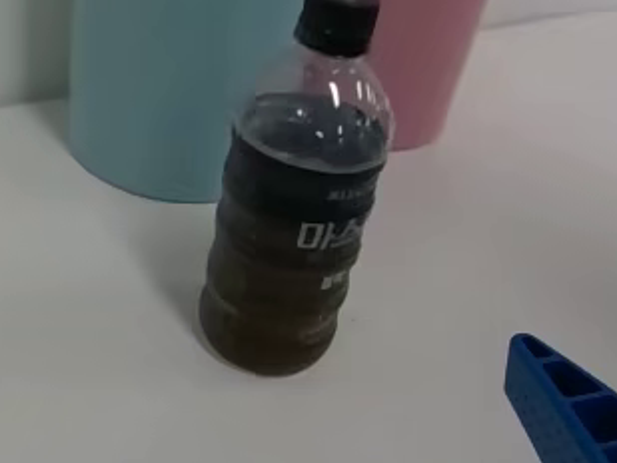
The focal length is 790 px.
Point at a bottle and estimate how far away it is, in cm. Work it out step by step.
Location: (302, 176)
Opposite edges: (230, 155), (371, 198)
Size in the image = sqrt((371 - 230)**2 + (198 - 155)**2) = 147 px
Actual size ~ 6.2 cm
Distance = focal length * actual size / size in the image = 790 * 6.2 / 147 = 33.3 cm
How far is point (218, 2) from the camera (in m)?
0.419
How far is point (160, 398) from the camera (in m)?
0.352
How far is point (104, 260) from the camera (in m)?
0.432
